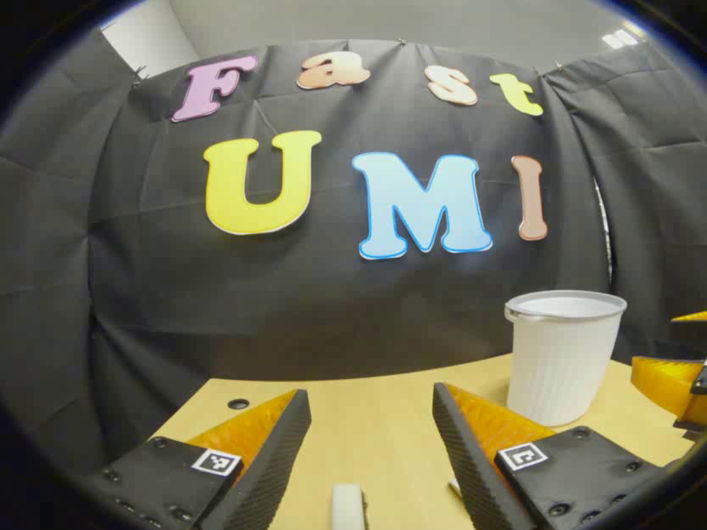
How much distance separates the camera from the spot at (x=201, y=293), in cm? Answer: About 52.7 cm
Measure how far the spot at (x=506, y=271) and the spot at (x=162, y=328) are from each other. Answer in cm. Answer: About 82.5 cm
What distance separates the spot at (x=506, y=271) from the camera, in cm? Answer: About 54.9 cm
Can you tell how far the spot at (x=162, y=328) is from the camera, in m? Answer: About 0.525 m
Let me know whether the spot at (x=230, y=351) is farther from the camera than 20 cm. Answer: Yes
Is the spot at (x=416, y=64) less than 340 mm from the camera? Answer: No
